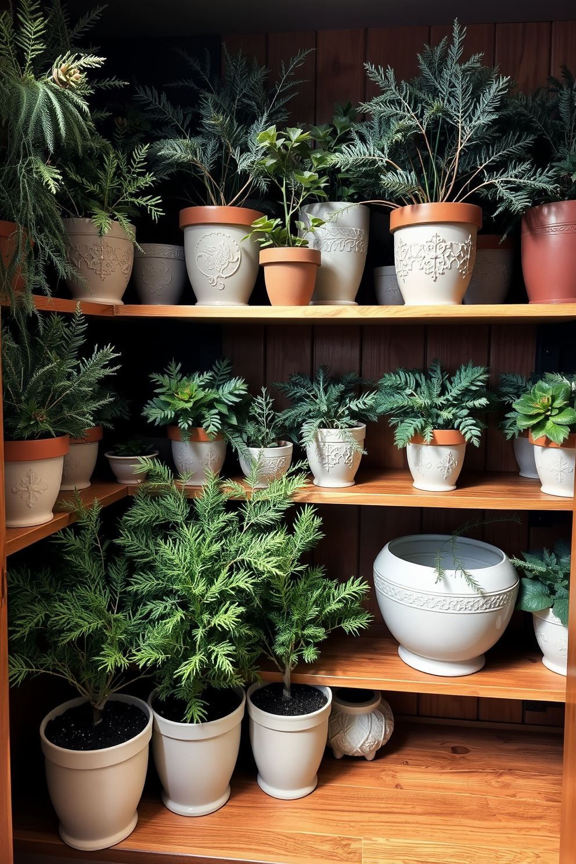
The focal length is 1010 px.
The camera sees the small terracotta pot at column 290, row 274 at a depth of 1.72 m.
By my estimate, the white ceramic pot at column 97, row 784 is 1.63 m from the camera.
In this image, the depth of the ornate pot with scrollwork at column 445, row 601 is roughly 1.74 m.
Measured from the camera, the terracotta pot at column 434, row 251 is 1.68 m away.
The terracotta pot at column 434, row 251 lies at a distance from the potted plant at column 97, row 667 of about 0.89 m.
The potted plant at column 97, row 667 and the point at column 256, row 338 differ in depth, and the closer of them is the potted plant at column 97, row 667.
The pot with snowflake pattern at column 436, row 460 lies at roughly 1.78 m from the camera.
From where the picture was taken, the point at column 522, row 567 is about 1.85 m away.
